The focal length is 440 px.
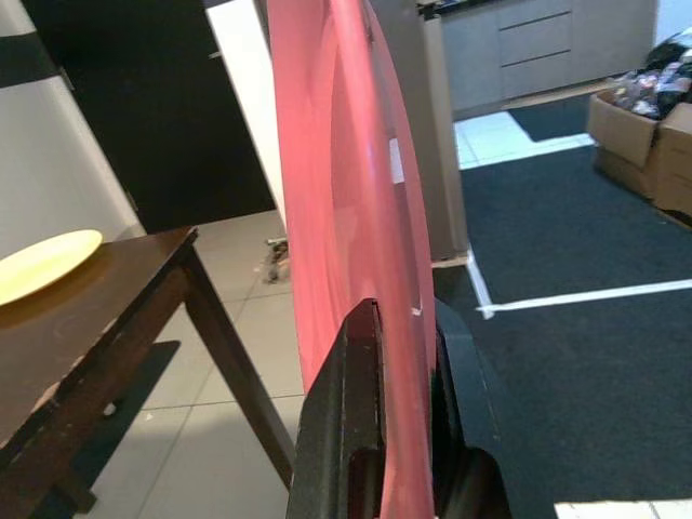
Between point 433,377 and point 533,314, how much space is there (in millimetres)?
1204

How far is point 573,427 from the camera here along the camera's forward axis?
2.886 feet

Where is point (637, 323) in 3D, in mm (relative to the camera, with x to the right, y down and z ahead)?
(697, 169, 1056)

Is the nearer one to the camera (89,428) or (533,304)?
(89,428)

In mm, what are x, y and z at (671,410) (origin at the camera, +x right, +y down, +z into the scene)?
(635, 307, 861)

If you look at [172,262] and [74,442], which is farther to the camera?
[172,262]

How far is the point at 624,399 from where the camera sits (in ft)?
2.96

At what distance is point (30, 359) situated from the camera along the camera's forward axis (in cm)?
44.2

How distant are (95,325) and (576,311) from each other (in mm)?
1096

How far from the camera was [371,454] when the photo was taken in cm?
6.3

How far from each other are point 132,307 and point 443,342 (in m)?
0.50

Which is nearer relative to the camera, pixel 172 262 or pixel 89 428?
pixel 89 428

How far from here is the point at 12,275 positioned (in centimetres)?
67.9

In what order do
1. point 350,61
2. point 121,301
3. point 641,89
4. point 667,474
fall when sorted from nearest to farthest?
1. point 350,61
2. point 121,301
3. point 667,474
4. point 641,89

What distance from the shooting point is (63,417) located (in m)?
0.40

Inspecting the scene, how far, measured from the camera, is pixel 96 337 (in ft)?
1.47

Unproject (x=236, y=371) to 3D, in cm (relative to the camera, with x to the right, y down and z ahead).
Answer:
(-18.5, 19.6, 73.3)

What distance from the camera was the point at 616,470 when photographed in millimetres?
796

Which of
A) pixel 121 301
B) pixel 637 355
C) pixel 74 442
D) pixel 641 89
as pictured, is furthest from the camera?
pixel 641 89

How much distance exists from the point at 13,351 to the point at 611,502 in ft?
3.01

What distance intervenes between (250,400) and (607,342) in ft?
2.71

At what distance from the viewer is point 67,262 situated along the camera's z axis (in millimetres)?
665

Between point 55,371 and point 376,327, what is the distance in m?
0.44
